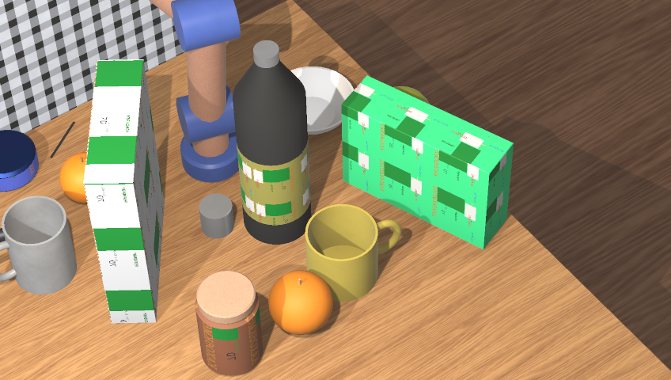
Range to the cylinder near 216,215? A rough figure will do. ~2.2 metres
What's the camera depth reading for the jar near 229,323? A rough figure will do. ~2.0 metres
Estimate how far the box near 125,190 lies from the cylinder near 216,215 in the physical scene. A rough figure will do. ~0.3 metres
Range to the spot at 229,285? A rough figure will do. ~2.0 metres
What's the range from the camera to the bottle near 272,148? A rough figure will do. ~2.1 metres
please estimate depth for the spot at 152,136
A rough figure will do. ~2.2 metres
